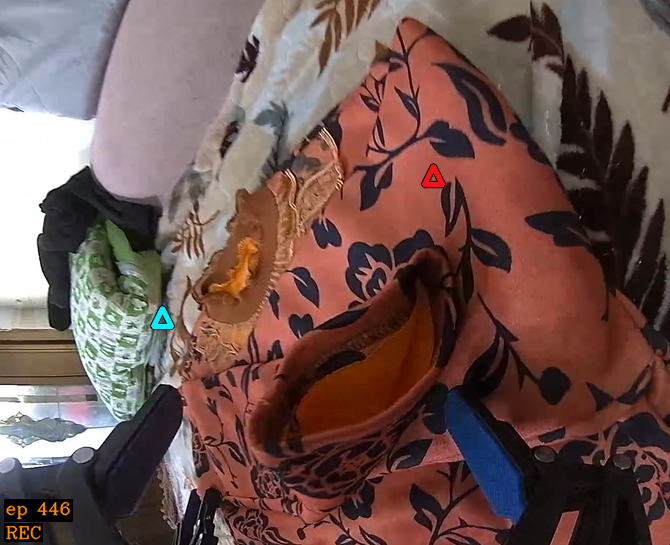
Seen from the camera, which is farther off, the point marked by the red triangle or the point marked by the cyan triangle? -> The point marked by the cyan triangle
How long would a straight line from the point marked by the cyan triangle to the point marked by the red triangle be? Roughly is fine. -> 57 cm
